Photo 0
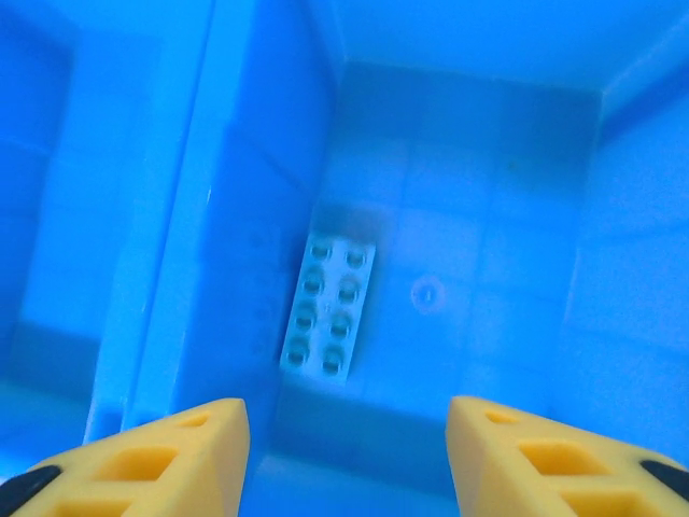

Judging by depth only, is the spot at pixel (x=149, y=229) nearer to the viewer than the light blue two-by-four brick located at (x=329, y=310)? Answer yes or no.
Yes

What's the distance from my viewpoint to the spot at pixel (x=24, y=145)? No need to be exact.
Looks like 22 centimetres.

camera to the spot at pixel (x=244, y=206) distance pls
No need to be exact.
Its depth is about 13 centimetres.

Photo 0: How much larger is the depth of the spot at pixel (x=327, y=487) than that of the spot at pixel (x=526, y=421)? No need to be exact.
Around 12 centimetres, I think.

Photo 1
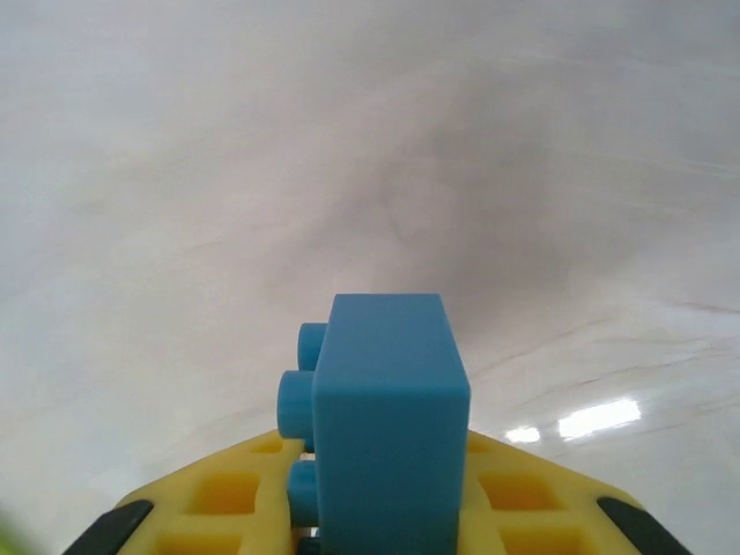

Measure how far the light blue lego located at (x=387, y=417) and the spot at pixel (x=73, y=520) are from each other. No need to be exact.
Straight line: 20 centimetres.

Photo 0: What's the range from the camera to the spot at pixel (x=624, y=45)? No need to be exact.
Estimated at 16 centimetres.

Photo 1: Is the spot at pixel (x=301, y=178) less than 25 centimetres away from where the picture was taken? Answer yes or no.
Yes

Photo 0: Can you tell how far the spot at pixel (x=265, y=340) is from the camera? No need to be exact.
About 17 centimetres.

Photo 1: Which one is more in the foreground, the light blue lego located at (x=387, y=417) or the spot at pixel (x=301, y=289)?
It's the light blue lego located at (x=387, y=417).

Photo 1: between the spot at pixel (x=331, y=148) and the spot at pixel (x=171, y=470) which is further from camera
The spot at pixel (x=171, y=470) is farther.

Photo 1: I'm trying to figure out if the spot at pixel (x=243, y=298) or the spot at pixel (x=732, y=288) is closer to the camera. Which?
The spot at pixel (x=732, y=288) is in front.

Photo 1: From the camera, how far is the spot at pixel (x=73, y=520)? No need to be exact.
I'd estimate 19 centimetres.

